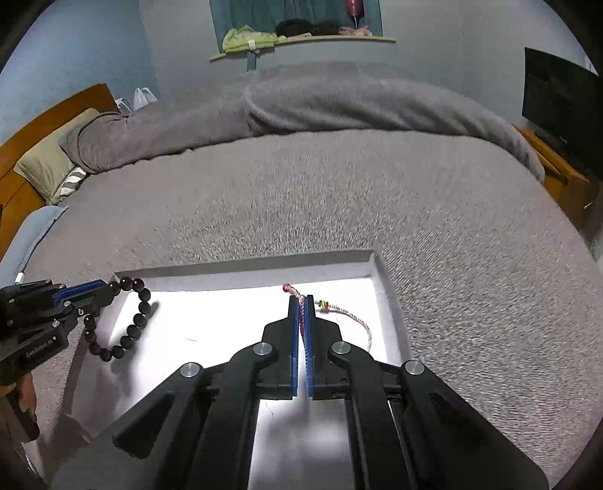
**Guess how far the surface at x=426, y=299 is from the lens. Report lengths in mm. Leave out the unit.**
174

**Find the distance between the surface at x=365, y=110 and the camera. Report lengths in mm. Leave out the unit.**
441

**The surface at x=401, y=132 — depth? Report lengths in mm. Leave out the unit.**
433

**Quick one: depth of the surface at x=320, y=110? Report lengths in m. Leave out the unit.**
0.468

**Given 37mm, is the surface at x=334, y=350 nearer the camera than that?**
No.

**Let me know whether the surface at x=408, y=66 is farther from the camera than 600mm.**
Yes.

